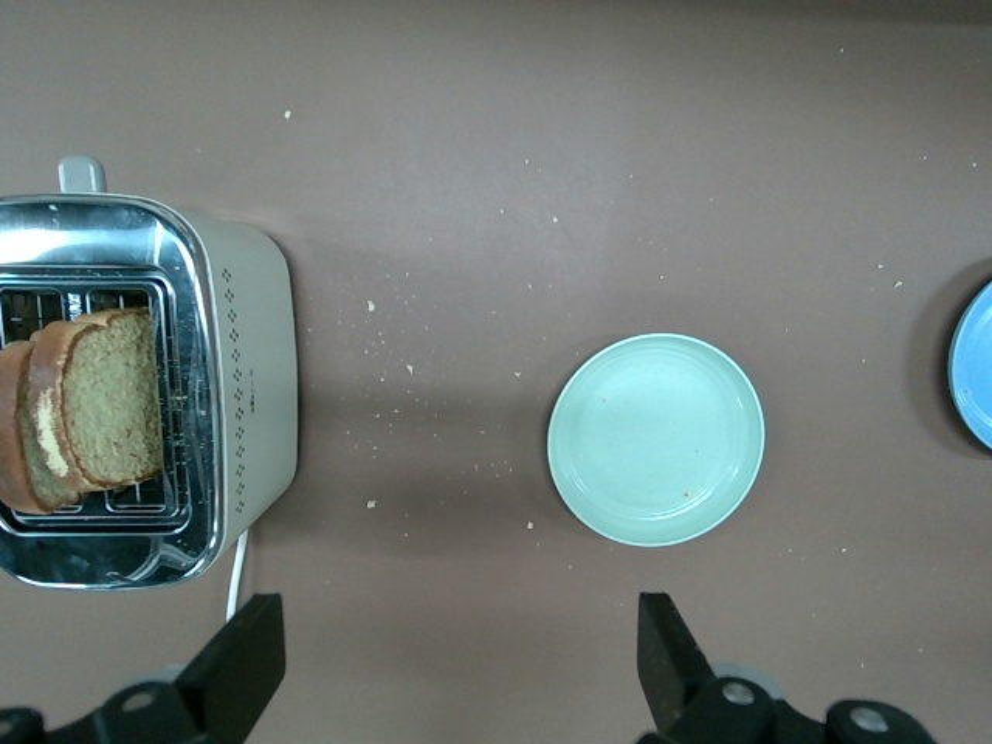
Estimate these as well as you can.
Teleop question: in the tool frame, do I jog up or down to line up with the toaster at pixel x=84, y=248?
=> up
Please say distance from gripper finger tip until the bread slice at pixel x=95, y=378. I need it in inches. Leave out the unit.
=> 11.3
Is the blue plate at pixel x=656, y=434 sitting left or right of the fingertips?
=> right
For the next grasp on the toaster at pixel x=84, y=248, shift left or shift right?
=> left
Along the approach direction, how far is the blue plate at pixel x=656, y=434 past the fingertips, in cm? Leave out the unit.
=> 39.5
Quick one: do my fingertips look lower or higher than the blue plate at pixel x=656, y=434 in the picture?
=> lower
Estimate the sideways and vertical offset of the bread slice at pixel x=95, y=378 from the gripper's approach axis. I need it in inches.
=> 8.7 to the left and 1.8 up
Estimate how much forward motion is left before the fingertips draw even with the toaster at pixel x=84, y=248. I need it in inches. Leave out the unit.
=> 7.7
